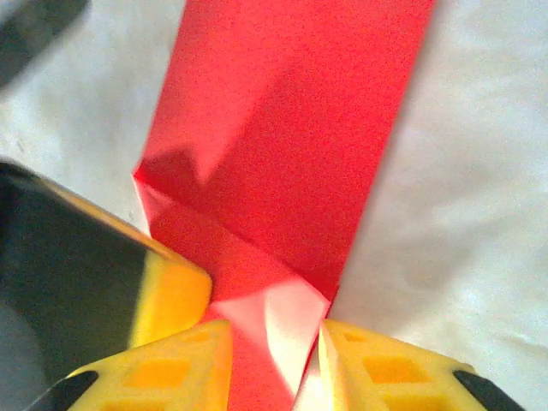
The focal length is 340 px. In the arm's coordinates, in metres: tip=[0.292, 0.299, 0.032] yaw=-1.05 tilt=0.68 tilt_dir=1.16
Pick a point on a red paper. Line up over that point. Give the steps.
Red paper: pixel (282, 128)
Going straight down, the gripper lands at: (304, 318)
Error right in the image ≈ -0.007 m
Error up in the image ≈ 0.065 m
Image right, in the arm's axes = (cos(yaw), sin(yaw)) = (cos(-1.05), sin(-1.05)) = (0.498, -0.867)
Image up, in the arm's axes = (-sin(yaw), cos(yaw)) = (0.867, 0.498)
Move = error right × image right + error up × image up = -0.007 × (0.498, -0.867) + 0.065 × (0.867, 0.498) = (0.053, 0.038) m
New position = tip + move = (0.292, 0.299) + (0.053, 0.038) = (0.345, 0.337) m
Length of the move = √(0.053² + 0.038²) = 0.065 m
Lined up to begin with (within 0.02 m)? 0.065 ≥ 0.02, so no
